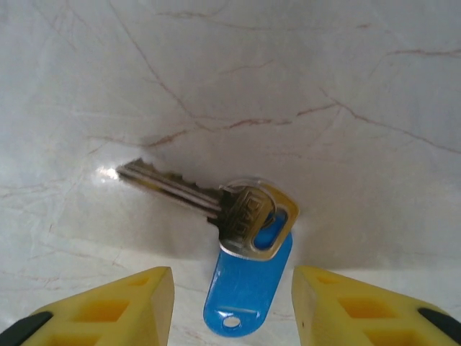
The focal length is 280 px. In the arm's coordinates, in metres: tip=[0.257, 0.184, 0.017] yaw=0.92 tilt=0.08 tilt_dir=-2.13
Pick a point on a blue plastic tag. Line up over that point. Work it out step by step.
Blue plastic tag: pixel (243, 285)
Spot straight below the gripper: (231, 280)
Gap right in the image ≈ 0.004 m
Gap up in the image ≈ -0.001 m
Image right, in the arm's axes = (cos(yaw), sin(yaw)) = (cos(0.92), sin(0.92)) = (0.606, 0.796)
Image up, in the arm's axes = (-sin(yaw), cos(yaw)) = (-0.796, 0.606)
Move = gap right × image right + gap up × image up = 0.004 × (0.606, 0.796) + (-0.001) × (-0.796, 0.606) = (0.003, 0.003) m
Target = tip + move = (0.257, 0.184) + (0.003, 0.003) = (0.260, 0.187) m
Length of the move = √(0.003² + 0.003²) = 0.004 m
Already lined up (within 0.02 m)? 0.004 < 0.02, so yes
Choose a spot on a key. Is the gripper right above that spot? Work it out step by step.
Key: pixel (242, 207)
Spot straight below the gripper: (231, 280)
Gap right in the image ≈ 0.004 m
Gap up in the image ≈ 0.027 m
Image right, in the arm's axes = (cos(yaw), sin(yaw)) = (cos(0.92), sin(0.92)) = (0.606, 0.796)
Image up, in the arm's axes = (-sin(yaw), cos(yaw)) = (-0.796, 0.606)
Move = gap right × image right + gap up × image up = 0.004 × (0.606, 0.796) + 0.027 × (-0.796, 0.606) = (-0.019, 0.020) m
Target = tip + move = (0.257, 0.184) + (-0.019, 0.020) = (0.238, 0.204) m
Length of the move = √((-0.019)² + 0.020²) = 0.028 m
Lined up (within 0.02 m)? 0.028 ≥ 0.02, so no
